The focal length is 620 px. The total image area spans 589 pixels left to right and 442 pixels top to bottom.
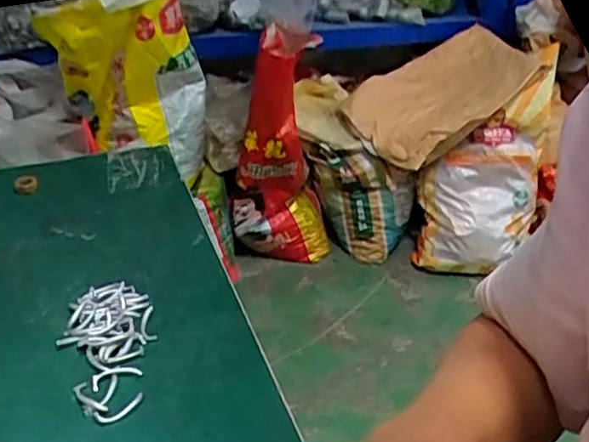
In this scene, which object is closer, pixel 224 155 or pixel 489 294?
pixel 489 294

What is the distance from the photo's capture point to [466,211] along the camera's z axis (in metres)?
1.662

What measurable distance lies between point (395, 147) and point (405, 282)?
379mm

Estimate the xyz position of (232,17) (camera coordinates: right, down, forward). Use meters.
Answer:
(-0.176, -0.580, 1.759)

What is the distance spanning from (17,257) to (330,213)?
1352 mm

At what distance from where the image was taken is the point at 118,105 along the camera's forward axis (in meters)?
1.544

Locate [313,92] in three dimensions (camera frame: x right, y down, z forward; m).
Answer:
(0.059, -0.394, 1.886)

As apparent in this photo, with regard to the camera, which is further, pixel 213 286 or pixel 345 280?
pixel 345 280

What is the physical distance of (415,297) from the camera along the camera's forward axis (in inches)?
65.52

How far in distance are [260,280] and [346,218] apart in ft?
1.043

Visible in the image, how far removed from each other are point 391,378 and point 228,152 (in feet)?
2.408

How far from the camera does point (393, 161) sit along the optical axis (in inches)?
64.47

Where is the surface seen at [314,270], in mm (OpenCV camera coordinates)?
(57, 142, 1759)

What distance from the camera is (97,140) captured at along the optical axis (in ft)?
5.232

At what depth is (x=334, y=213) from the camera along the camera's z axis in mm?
1799

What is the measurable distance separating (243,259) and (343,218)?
1.032 ft

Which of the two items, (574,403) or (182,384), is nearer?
(574,403)

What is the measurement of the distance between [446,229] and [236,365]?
139.8cm

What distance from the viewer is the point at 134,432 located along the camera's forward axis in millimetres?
348

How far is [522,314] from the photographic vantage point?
1.137ft

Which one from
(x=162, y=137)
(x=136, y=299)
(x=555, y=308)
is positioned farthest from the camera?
(x=162, y=137)

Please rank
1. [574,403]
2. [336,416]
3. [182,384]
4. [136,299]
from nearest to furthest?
[574,403] → [182,384] → [136,299] → [336,416]

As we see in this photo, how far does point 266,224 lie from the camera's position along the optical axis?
5.626 ft
